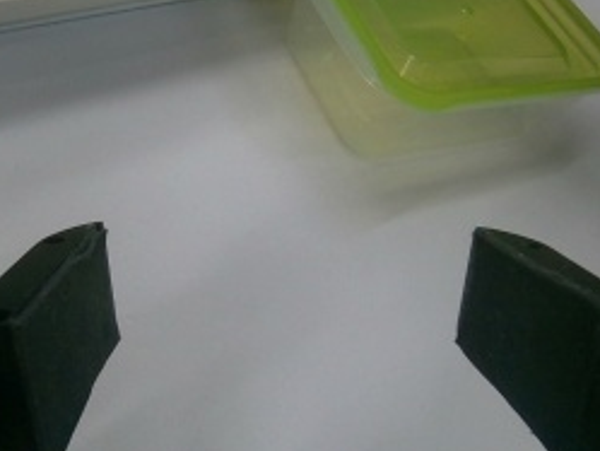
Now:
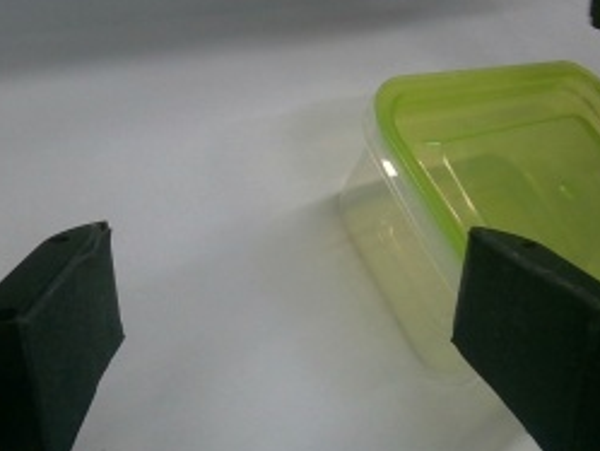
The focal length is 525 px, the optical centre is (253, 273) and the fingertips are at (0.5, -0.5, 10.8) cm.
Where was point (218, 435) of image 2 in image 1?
[214, 448]
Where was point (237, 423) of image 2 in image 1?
[233, 435]
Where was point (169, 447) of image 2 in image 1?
out of view
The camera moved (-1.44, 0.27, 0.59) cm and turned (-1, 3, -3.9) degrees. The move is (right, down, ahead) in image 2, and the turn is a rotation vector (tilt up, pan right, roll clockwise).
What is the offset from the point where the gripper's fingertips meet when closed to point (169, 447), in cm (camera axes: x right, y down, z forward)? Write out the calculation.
Match in image 1: out of view, so can't triangulate
Estimated depth: about 14.4 cm
Right of the camera = (x - centre x) * depth / focal length = (169 - 253) * 14.4 / 525 = -2.3 cm
Down from the camera = (y - centre y) * depth / focal length = (447 - 273) * 14.4 / 525 = 4.8 cm
Offset = (right, down, depth) - fingertips = (-2.3, 4.8, 14.4) - (0.5, -0.5, 10.8) = (-2.8, 5.3, 3.6) cm
If I closed now, would that point be between the fingertips? no
